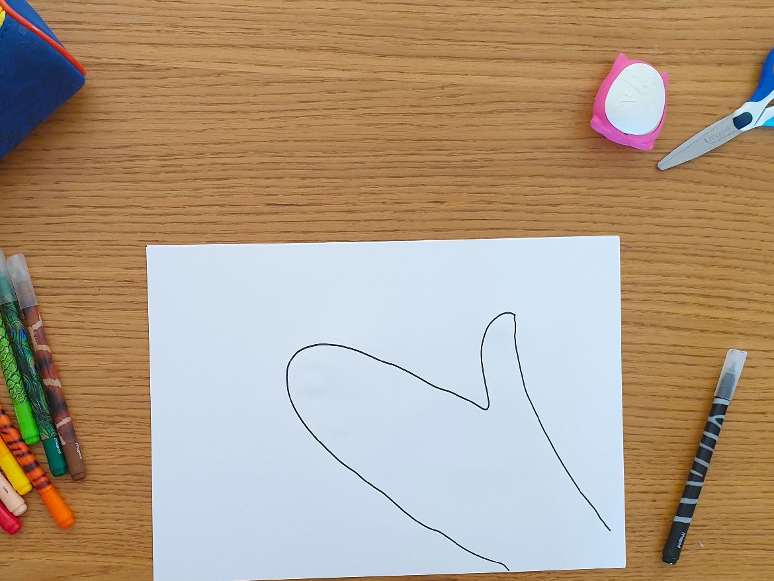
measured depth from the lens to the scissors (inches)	21.9
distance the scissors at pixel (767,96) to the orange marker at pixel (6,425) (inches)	20.6
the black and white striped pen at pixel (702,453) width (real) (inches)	0.4
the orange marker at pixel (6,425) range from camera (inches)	21.5
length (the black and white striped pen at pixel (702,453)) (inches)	5.6
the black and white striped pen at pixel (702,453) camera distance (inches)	22.0
